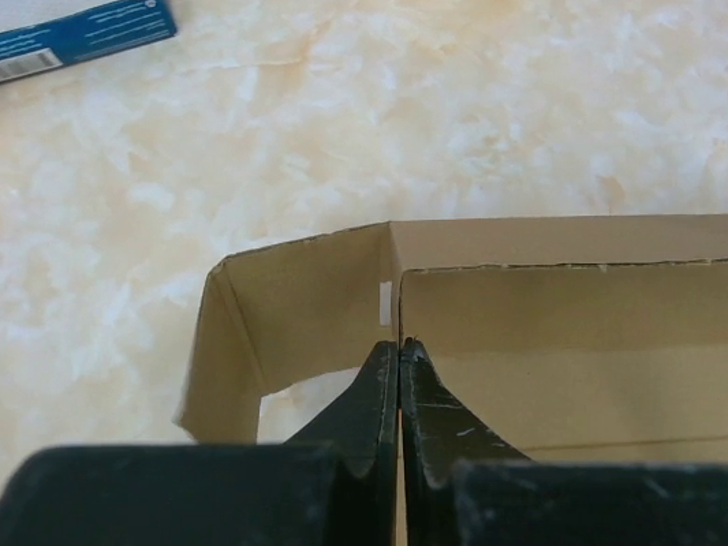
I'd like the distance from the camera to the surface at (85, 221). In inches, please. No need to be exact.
roughly 12 inches
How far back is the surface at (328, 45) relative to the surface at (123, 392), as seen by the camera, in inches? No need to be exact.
roughly 3 inches
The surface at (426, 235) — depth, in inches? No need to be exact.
roughly 7 inches
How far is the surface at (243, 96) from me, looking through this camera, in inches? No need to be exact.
roughly 13 inches
